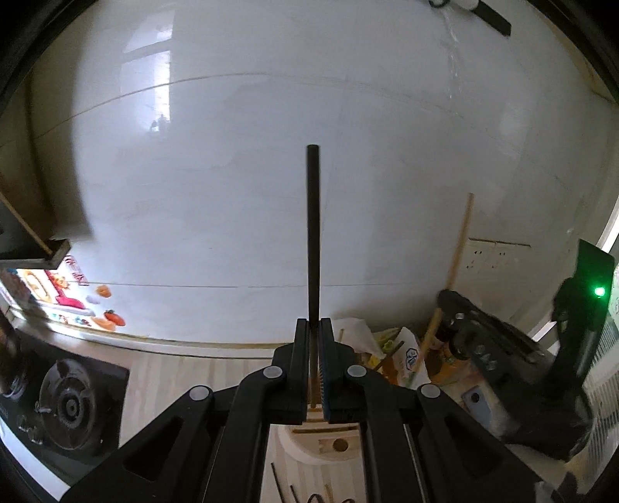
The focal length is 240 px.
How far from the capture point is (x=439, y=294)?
19.3 cm

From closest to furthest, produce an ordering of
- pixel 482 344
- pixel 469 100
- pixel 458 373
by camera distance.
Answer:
pixel 482 344 → pixel 469 100 → pixel 458 373

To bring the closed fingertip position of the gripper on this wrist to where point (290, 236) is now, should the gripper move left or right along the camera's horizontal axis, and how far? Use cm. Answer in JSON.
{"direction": "left", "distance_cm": 2.7}

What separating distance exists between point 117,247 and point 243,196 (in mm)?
224

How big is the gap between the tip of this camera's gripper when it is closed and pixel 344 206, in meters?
0.192

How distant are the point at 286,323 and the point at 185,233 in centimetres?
25.0

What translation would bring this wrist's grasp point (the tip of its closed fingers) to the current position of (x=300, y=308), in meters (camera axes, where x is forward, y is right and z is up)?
(0.283, -0.020, -0.046)

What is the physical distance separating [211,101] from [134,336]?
1.765ft

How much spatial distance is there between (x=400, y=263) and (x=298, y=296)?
17.7 cm

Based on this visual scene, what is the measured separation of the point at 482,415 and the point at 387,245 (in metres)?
0.529

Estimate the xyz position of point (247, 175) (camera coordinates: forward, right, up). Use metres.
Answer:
(0.244, -0.071, 0.097)

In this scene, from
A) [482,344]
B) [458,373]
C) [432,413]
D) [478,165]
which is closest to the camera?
[432,413]

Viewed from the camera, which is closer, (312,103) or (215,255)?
(312,103)

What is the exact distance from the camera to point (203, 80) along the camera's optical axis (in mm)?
163

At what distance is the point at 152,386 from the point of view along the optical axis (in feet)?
1.291

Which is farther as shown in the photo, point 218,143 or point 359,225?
point 359,225

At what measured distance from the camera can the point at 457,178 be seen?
27.0 centimetres

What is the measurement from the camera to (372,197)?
0.282 m

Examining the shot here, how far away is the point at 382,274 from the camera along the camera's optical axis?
38.0cm

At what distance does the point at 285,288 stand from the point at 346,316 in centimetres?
14.4

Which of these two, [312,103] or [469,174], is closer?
[312,103]

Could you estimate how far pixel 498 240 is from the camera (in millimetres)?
364

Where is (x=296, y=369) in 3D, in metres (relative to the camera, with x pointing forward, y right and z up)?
(0.079, -0.006, -0.038)

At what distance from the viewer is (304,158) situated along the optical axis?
0.788 feet

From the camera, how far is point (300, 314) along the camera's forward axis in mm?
425

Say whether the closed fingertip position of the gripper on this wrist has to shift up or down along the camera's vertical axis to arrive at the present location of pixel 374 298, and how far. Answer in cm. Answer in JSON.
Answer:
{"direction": "down", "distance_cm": 3.2}

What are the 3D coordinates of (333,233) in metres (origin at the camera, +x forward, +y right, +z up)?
(0.314, 0.029, 0.038)
